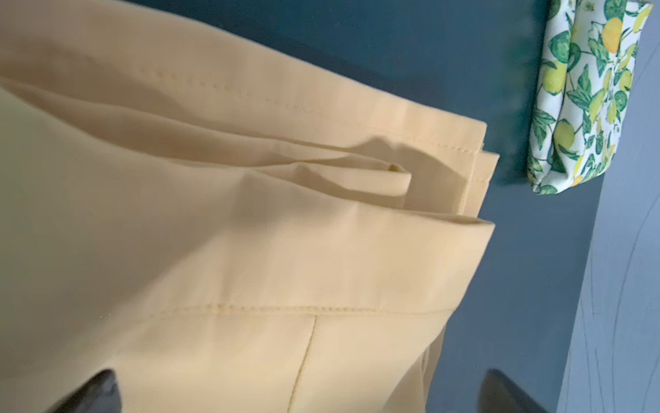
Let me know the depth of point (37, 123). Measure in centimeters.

Approximately 7 cm

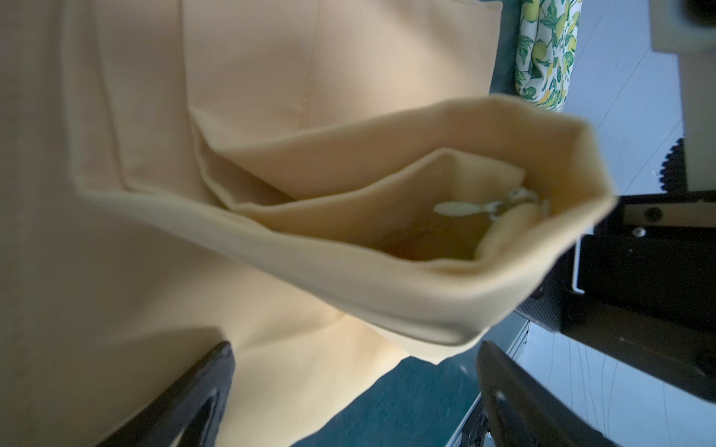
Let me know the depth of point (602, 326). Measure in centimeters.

Approximately 11 cm

